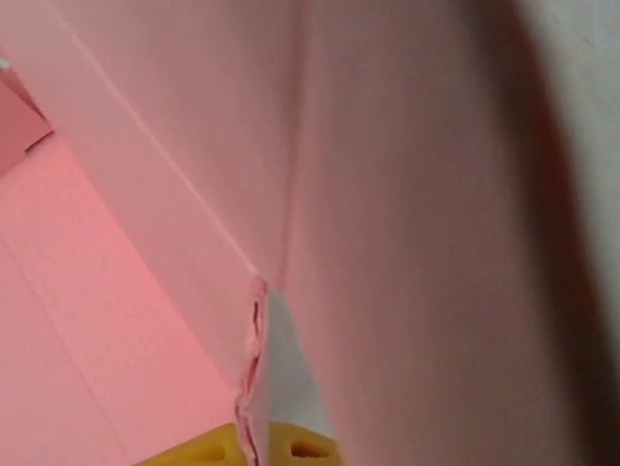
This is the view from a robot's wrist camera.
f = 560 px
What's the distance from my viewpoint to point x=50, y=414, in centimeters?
18.9
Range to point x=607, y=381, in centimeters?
20.6
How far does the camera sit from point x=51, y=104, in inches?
8.0
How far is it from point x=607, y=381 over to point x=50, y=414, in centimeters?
19.8
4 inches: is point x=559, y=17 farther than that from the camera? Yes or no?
yes
